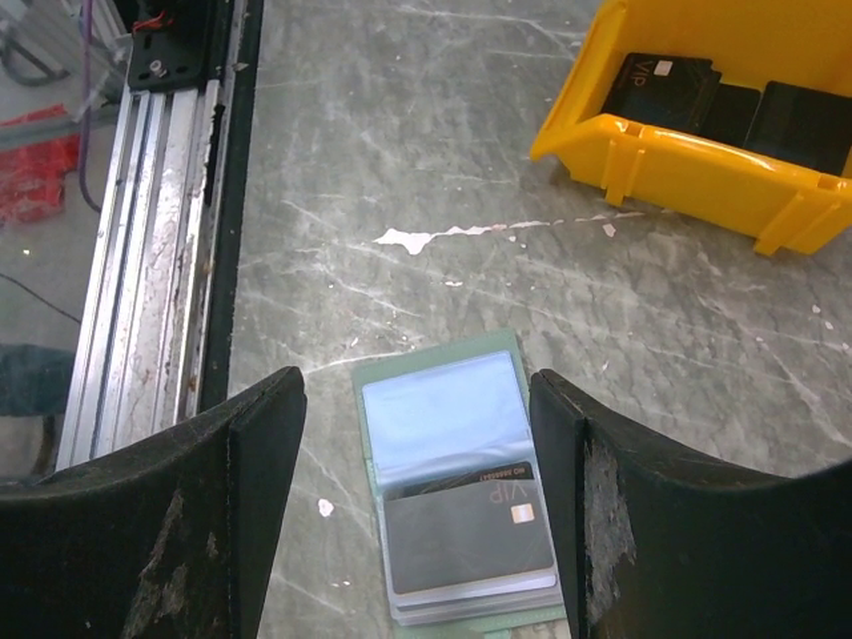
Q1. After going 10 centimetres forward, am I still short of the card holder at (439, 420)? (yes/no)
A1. no

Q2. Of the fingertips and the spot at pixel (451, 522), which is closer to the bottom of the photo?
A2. The spot at pixel (451, 522) is nearer the bottom of the photo than the fingertips.

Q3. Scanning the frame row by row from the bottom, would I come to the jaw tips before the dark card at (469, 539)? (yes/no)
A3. No.

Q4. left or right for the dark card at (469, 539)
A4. Right, that's it.

